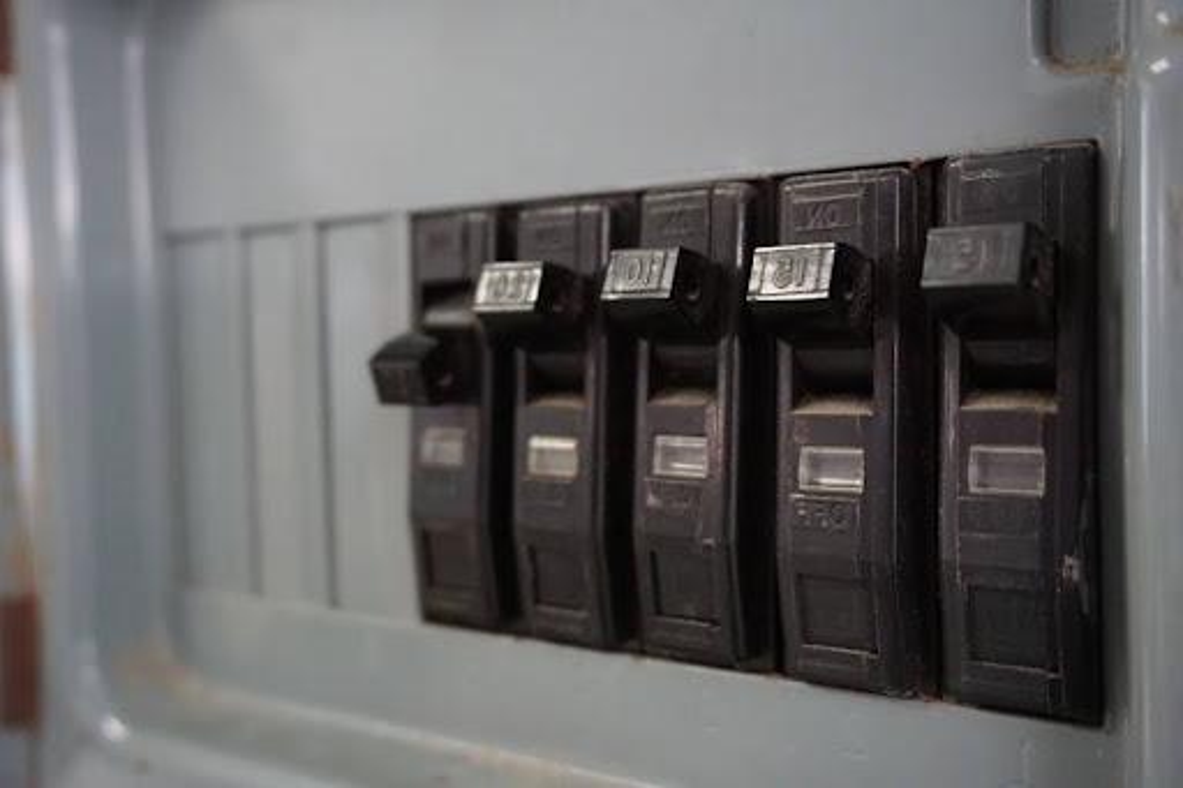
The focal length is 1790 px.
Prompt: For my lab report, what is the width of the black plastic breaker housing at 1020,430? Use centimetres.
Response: 1.8 centimetres

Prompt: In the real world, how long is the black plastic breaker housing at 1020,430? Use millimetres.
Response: 66 millimetres

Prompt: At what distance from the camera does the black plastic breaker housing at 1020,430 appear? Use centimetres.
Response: 21.2 centimetres

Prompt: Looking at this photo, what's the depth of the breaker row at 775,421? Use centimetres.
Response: 23.3 centimetres

